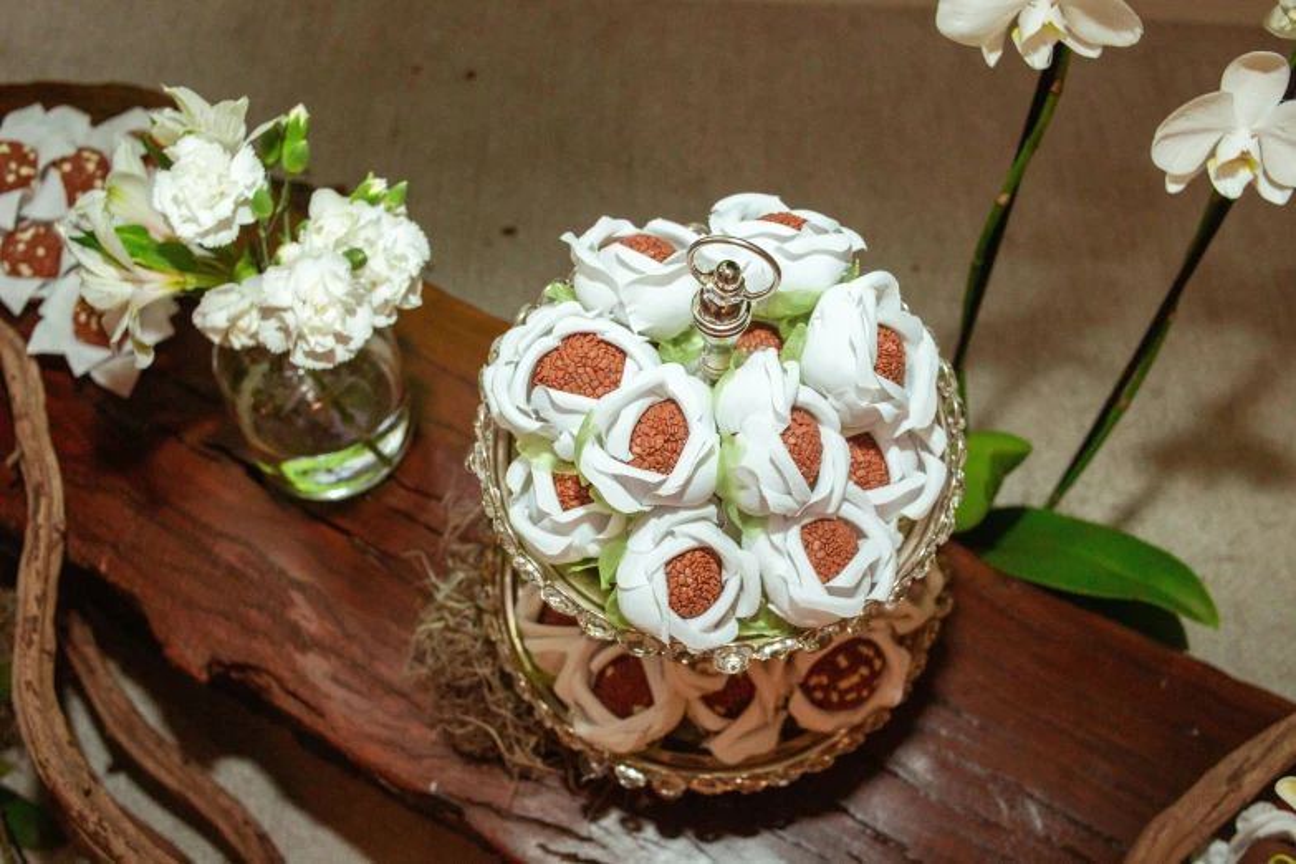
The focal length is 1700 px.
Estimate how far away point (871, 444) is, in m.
0.723
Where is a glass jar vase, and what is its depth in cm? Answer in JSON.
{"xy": [320, 417], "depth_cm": 93.4}
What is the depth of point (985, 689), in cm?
90.6
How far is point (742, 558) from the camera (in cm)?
69.1
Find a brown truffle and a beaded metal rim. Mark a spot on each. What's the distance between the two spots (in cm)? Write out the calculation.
Brown truffle: pixel (581, 366), depth ≈ 70.0 cm
Beaded metal rim: pixel (737, 649), depth ≈ 70.7 cm
Offset in the image plane ≈ 13.4 cm
Depth offset = 70.7 - 70.0 = 0.7 cm
Distance = √(offset in the image plane² + depth offset²) = √(13.4² + 0.7²) = 13.4 cm
